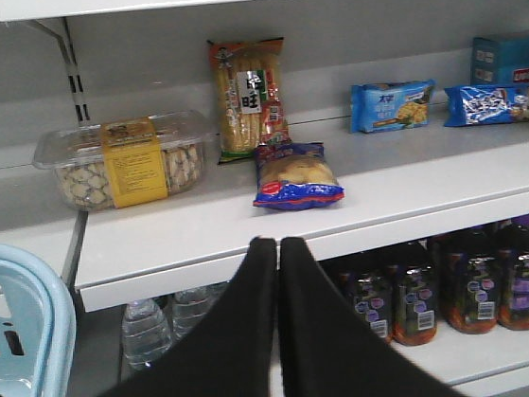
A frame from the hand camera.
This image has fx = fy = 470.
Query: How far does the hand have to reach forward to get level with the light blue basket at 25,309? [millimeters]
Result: ~122 mm
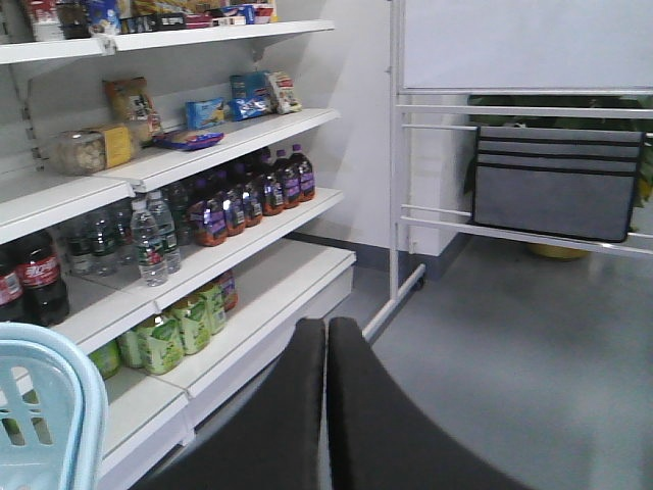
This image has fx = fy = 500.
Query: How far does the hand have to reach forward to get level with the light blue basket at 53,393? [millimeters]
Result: ~124 mm
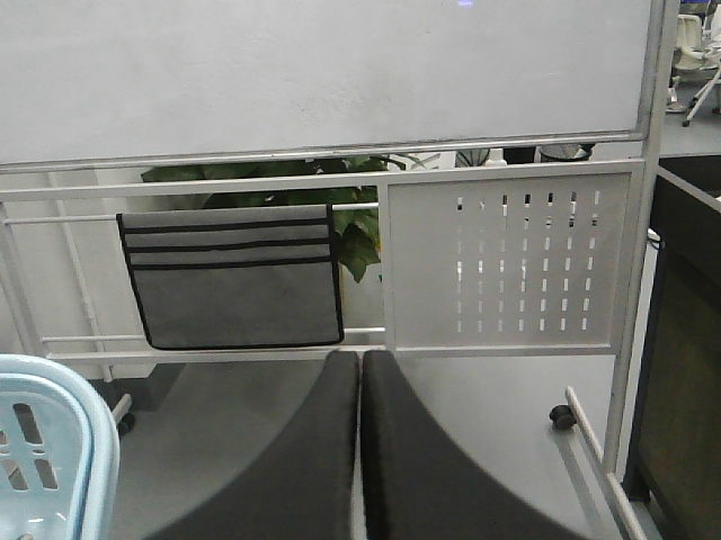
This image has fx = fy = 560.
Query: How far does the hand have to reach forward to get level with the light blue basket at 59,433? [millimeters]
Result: ~123 mm
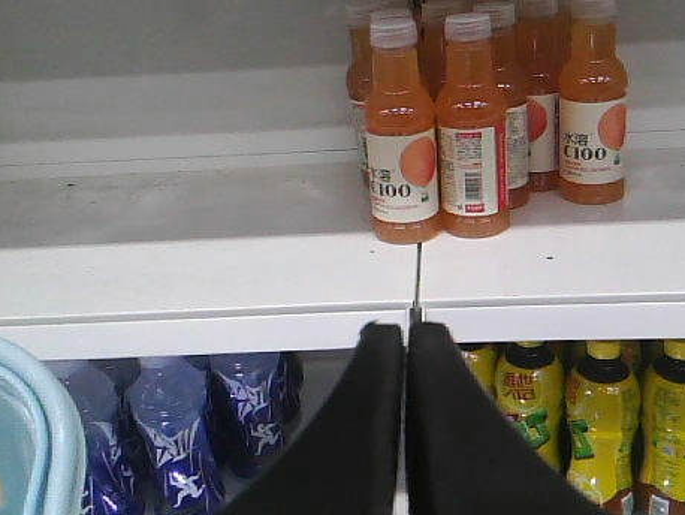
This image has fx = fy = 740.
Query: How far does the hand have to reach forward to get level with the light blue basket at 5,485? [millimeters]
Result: ~121 mm
